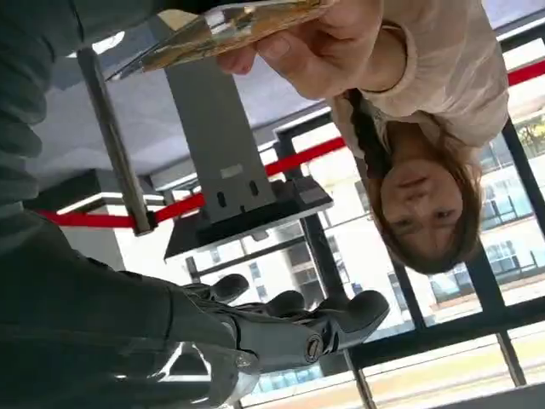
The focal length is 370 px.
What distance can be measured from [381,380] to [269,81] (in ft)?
9.482

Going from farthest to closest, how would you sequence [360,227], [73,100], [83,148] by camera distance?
[360,227], [83,148], [73,100]

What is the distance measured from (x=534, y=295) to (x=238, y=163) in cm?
312.5

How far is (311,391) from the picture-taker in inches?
142.26

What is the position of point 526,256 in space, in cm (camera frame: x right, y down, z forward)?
(217.1, 44.8, 304.0)

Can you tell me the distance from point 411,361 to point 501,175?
1.881 metres

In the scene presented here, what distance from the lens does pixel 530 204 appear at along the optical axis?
3056 mm

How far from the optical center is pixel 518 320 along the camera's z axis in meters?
3.019

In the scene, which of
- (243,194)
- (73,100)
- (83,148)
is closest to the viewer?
(243,194)

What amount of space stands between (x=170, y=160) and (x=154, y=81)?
1.495 m

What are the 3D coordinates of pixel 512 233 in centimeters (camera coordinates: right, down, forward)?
(206.9, 24.7, 308.2)

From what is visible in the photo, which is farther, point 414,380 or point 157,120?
point 414,380

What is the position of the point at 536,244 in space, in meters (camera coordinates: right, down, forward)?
(2.243, 0.345, 3.026)

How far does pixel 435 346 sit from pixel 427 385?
0.437 m

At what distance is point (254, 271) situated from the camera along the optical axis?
378.7 centimetres

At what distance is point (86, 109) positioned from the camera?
2.143 metres

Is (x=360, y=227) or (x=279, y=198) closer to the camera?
(x=279, y=198)

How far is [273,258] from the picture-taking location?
12.278 ft

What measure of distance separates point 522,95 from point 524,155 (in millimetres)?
533

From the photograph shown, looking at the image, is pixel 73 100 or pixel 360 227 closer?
pixel 73 100

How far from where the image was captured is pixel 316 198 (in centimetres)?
109.2

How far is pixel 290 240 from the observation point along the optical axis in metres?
3.697

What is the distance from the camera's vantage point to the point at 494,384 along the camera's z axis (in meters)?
3.180
